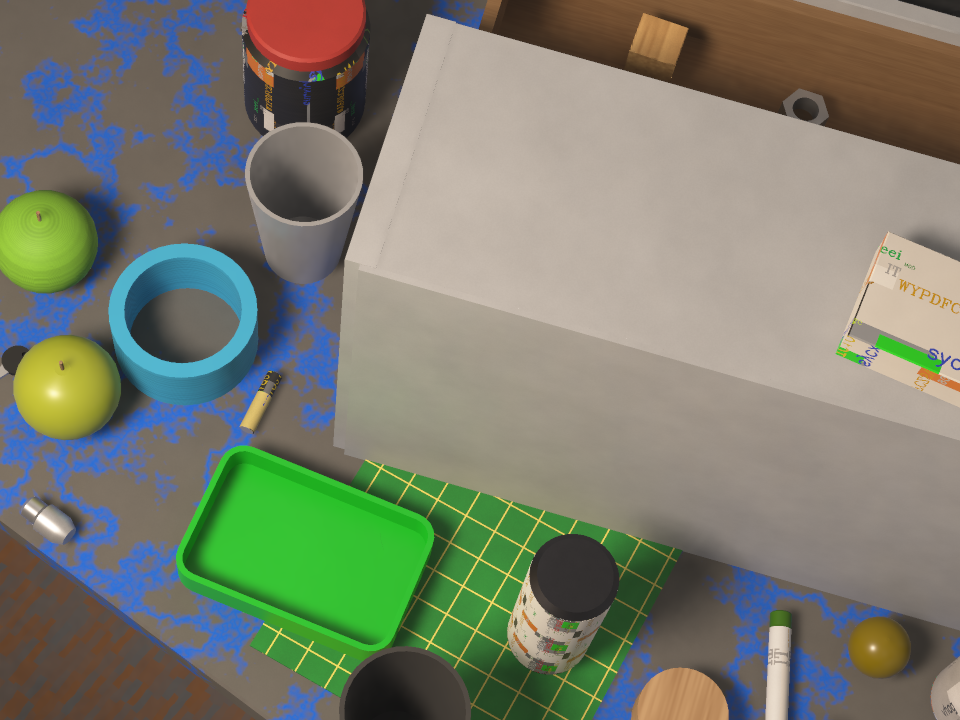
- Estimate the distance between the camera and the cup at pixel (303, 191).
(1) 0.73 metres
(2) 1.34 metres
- 2
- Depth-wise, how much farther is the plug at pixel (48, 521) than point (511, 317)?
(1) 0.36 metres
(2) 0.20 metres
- 2
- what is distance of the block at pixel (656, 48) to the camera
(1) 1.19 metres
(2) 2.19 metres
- 1
